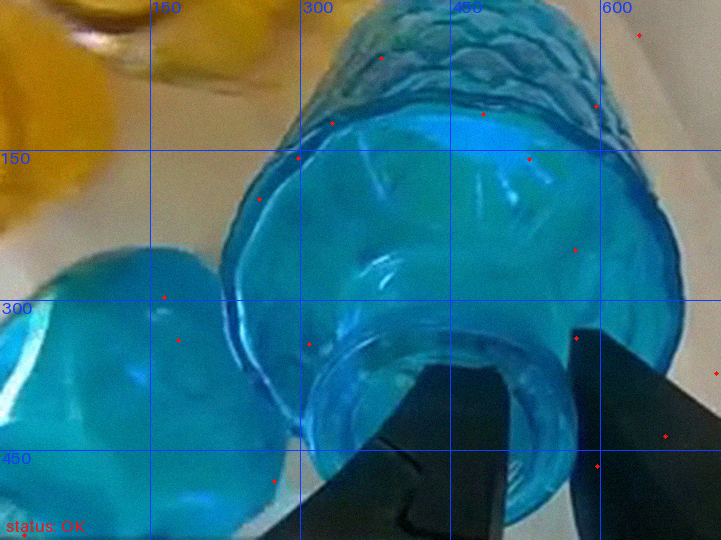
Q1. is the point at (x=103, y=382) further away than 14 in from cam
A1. nope

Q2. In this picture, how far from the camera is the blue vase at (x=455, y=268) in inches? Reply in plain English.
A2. It's 4.1 in away.

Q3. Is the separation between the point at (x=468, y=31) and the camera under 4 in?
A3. nope

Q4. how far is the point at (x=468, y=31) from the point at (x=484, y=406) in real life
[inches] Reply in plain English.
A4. They're about 3.0 in apart.

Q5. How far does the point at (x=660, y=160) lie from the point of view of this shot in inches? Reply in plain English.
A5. The point at (x=660, y=160) sits about 10.0 in away.

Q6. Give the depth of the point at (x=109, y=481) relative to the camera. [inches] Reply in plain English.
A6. It's roughly 6.9 in from the lens.

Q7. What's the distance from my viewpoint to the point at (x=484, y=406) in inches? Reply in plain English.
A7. 3.2 in from the camera.

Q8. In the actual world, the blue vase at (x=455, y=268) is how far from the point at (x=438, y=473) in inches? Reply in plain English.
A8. Looks like 1.5 in.

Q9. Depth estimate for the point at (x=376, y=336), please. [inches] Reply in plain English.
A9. That's 3.8 in.

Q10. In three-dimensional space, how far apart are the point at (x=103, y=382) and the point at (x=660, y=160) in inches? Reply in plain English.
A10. Looks like 6.6 in.

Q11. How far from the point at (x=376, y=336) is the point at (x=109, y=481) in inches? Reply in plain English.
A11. They're about 3.8 in apart.

